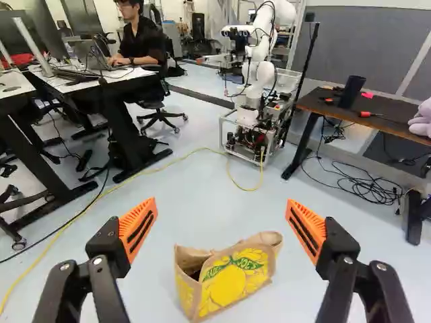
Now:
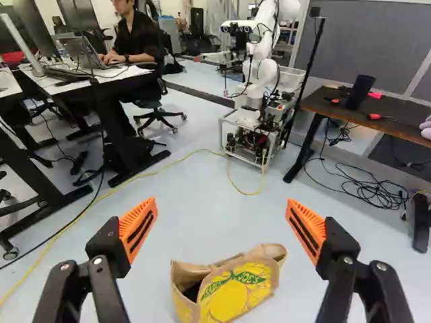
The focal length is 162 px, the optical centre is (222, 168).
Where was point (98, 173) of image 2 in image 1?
[103, 169]
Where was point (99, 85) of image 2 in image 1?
[107, 85]
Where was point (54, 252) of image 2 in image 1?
[62, 243]
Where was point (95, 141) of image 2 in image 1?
[100, 140]
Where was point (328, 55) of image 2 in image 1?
[324, 58]
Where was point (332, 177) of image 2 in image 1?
[328, 174]
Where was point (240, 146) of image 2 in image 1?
[239, 144]
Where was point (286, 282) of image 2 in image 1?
[283, 271]
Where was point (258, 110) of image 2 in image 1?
[256, 110]
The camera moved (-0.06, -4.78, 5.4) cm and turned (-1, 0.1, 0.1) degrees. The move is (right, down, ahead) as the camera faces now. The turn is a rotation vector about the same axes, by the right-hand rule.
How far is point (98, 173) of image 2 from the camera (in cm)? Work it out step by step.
Match in image 1: (103, 169)
Lens distortion: small
With the camera's turn undone = (103, 169) rotated by (1, -0.1, -0.1) degrees = (103, 166)
Parallax in y = 166 − 173 = -7 px, too small to triangulate
Depth ≈ 141.9 cm
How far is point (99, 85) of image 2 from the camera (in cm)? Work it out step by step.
Match in image 1: (107, 85)
Lens distortion: small
With the camera's turn undone = (107, 85) rotated by (1, -0.1, -0.1) degrees = (105, 81)
Parallax in x = 105 − 99 = 6 px, too small to triangulate
Depth ≈ 87.0 cm
